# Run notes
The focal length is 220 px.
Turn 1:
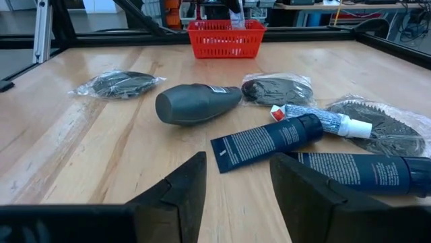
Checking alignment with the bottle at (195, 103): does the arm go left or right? left
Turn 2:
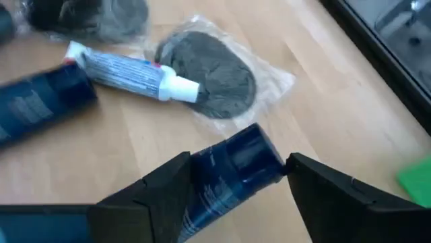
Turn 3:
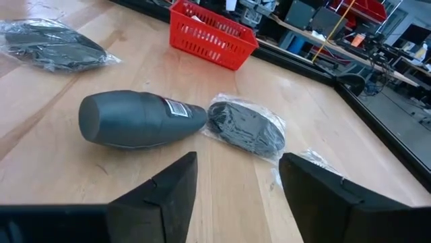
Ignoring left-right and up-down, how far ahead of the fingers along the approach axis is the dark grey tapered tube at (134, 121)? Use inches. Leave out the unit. 2.1
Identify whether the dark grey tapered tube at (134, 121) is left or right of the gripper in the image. left
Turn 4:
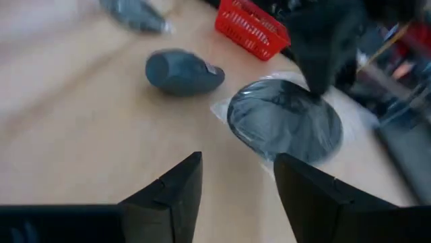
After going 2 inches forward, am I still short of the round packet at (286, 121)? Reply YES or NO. YES
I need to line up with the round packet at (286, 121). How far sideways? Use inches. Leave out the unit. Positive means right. 1.7
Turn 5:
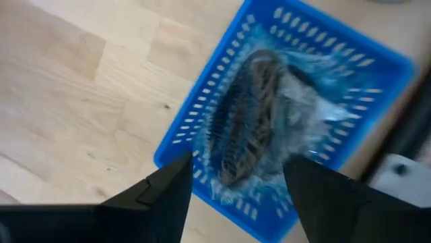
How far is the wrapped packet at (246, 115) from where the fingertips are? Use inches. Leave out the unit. 3.1
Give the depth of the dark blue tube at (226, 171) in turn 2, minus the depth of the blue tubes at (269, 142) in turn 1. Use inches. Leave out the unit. -4.2
